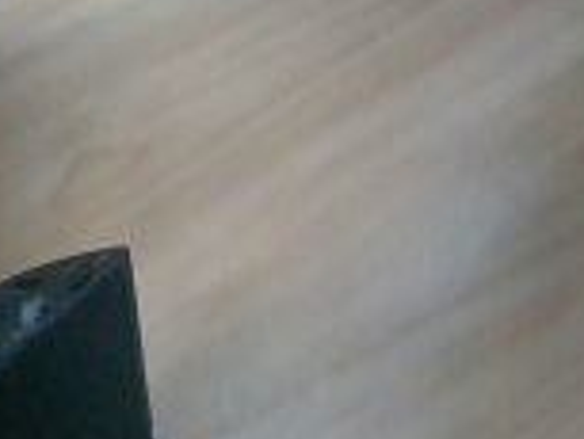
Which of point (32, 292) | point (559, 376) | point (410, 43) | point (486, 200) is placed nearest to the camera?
point (32, 292)

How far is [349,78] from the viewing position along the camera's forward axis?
179 mm

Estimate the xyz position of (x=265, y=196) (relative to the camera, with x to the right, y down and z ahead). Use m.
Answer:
(-0.004, -0.004, 0.166)

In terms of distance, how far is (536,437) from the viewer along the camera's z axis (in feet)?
0.423

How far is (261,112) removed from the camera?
17.8 centimetres

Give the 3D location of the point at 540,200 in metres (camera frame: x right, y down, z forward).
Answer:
(0.047, -0.004, 0.154)

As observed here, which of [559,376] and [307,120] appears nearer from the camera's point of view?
[559,376]

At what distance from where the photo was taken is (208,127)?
178 mm

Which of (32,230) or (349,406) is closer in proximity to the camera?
(349,406)

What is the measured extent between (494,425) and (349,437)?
0.078ft

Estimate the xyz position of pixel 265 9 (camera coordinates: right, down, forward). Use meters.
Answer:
(-0.005, -0.047, 0.195)

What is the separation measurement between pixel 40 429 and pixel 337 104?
0.374ft

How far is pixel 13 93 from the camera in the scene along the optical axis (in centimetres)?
19.2

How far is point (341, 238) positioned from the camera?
0.516 feet

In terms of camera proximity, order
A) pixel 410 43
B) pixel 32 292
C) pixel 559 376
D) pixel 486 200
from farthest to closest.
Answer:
pixel 410 43
pixel 486 200
pixel 559 376
pixel 32 292

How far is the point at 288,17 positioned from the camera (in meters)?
0.192

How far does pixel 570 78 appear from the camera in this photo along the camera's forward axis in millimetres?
169

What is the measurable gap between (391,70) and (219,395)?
7.8 centimetres

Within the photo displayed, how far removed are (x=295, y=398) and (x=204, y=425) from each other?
15 millimetres

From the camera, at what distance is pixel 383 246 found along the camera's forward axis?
154 millimetres

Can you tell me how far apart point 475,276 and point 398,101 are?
4.5 cm

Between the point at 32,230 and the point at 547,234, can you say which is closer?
the point at 547,234
